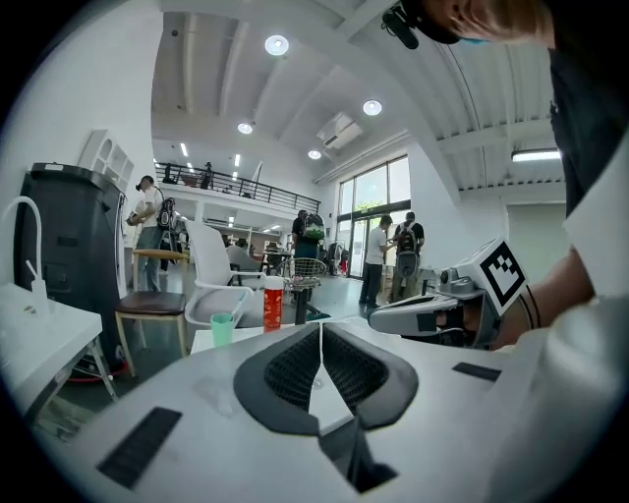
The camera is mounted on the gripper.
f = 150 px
* **depth to pixel (432,215) (centimeters):** 306
* **pixel (269,127) z distance from camera (centimeters):** 465
* **closer: pixel (309,169) or pixel (367,229):** pixel (367,229)
* **range to pixel (291,113) (centimeters):** 410
